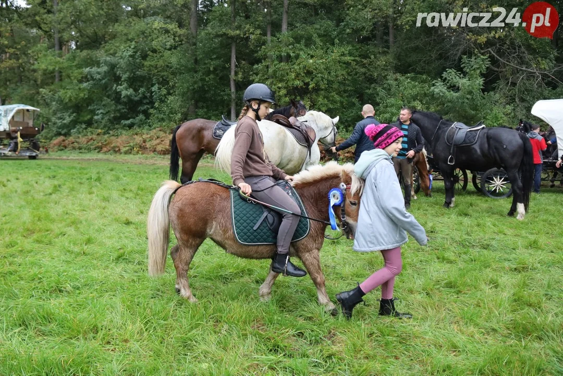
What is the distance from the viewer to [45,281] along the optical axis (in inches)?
169

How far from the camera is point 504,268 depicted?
16.6 feet

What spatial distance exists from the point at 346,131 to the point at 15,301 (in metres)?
19.7

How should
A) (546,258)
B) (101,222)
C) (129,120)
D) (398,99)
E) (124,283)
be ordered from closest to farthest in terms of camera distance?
(124,283) < (546,258) < (101,222) < (398,99) < (129,120)

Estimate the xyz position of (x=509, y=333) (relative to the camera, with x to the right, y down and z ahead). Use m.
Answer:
(1.90, 1.21, 3.47)

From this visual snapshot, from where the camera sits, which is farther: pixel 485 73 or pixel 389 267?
pixel 485 73

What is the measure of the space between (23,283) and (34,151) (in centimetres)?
1897

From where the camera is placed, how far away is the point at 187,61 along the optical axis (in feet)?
83.4

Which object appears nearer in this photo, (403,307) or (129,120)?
(403,307)

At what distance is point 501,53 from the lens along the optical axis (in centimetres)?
2031

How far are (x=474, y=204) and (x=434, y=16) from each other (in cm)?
1459

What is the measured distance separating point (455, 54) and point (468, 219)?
16150mm

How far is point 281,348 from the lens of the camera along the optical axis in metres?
3.17

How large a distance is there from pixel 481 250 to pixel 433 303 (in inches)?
91.4

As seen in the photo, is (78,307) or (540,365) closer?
(540,365)

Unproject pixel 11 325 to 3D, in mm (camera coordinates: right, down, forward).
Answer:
(-2206, 1119, 3391)

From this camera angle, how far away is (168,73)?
96.3ft

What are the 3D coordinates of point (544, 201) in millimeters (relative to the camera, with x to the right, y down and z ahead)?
(6209, 326, 9789)

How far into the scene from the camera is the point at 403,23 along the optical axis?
839 inches

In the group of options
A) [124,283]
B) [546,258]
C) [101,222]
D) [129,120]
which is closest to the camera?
[124,283]

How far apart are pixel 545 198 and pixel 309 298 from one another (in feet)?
29.9

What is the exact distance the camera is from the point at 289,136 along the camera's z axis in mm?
7895

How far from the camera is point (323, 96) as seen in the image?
70.8 ft
